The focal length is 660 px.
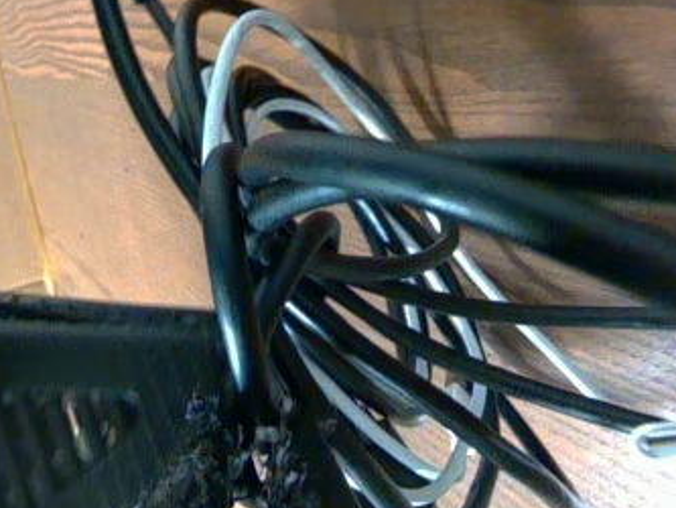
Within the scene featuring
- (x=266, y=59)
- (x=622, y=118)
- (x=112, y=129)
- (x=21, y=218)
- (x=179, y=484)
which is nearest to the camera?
(x=179, y=484)

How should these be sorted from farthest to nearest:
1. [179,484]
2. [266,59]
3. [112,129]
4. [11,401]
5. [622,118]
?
[112,129], [266,59], [622,118], [11,401], [179,484]

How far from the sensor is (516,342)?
0.651 feet

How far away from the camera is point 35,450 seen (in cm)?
10.0

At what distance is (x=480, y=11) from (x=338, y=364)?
0.308 feet

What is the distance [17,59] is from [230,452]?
655 mm

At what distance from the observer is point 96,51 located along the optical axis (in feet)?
1.343

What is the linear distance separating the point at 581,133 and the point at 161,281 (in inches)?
13.15

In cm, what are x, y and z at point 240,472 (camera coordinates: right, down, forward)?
(-1.2, 2.6, 8.0)

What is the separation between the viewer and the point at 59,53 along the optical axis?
47.8 centimetres

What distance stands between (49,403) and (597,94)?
5.05 inches

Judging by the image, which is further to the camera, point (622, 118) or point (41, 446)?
point (622, 118)

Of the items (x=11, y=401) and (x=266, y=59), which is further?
(x=266, y=59)

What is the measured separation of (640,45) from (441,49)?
0.176 ft

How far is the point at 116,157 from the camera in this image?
1.439 feet

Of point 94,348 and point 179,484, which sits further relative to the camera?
point 94,348

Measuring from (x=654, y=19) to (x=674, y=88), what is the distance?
0.046ft

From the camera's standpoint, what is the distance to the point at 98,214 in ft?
1.717

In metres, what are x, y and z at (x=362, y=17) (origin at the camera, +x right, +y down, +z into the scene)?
(0.007, -0.072, 0.202)

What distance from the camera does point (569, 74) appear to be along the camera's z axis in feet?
0.509

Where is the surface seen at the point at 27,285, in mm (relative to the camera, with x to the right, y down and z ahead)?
(-390, 41, 781)

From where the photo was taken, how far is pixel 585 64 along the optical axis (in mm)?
151

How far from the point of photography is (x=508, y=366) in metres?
0.204
